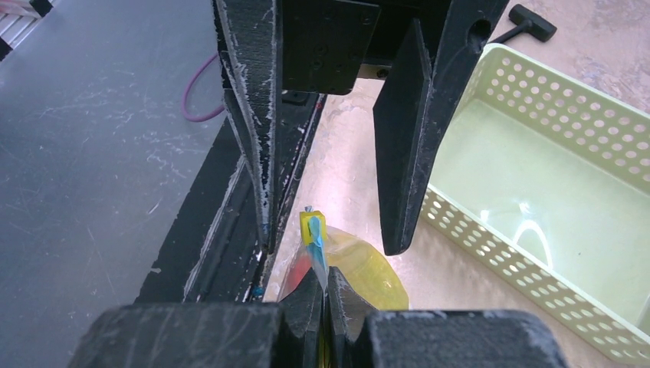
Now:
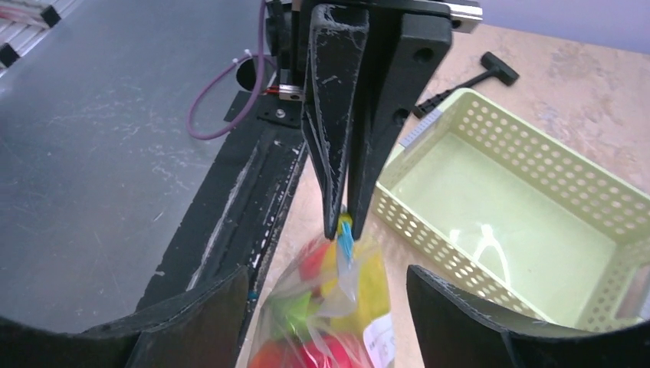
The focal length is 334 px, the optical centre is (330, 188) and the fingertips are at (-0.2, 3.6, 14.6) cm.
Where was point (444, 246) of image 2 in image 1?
[475, 228]
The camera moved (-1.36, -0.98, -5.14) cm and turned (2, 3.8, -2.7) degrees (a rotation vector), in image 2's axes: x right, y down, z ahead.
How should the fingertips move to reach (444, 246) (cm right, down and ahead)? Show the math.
Same point in image 1: (475, 228)
Lens distortion: small
Without the rotation = (475, 228) rotated by (-2, -3.8, 2.7) degrees = (448, 245)
Shift in x = 448 - 444 = 4 px, too small to triangulate
Estimated depth ≈ 35.6 cm
Right of the camera = (x - centre x) * depth / focal length = (444 - 330) * 35.6 / 334 = 12.2 cm
Down from the camera = (y - centre y) * depth / focal length = (246 - 188) * 35.6 / 334 = 6.2 cm
Offset = (right, down, depth) - fingertips = (12.2, 6.2, 35.6) - (-0.2, 3.6, 14.6) = (12.4, 2.6, 21.0) cm
Would closing now pinch that exact spot? no
